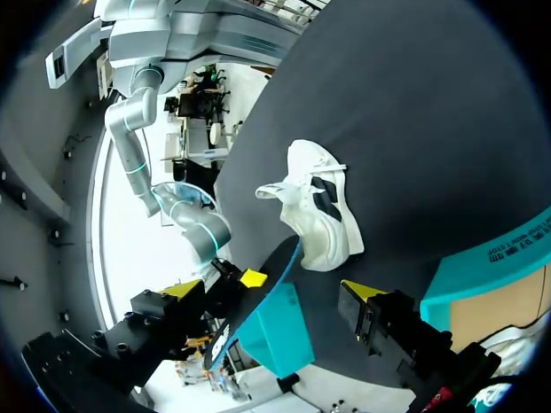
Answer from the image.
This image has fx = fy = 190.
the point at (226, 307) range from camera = 311 mm
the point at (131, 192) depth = 2706 mm
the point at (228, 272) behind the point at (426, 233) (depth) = 107 mm
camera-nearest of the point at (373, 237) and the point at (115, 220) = The point at (373, 237)
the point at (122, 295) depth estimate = 2047 mm
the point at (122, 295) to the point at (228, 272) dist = 3243 mm
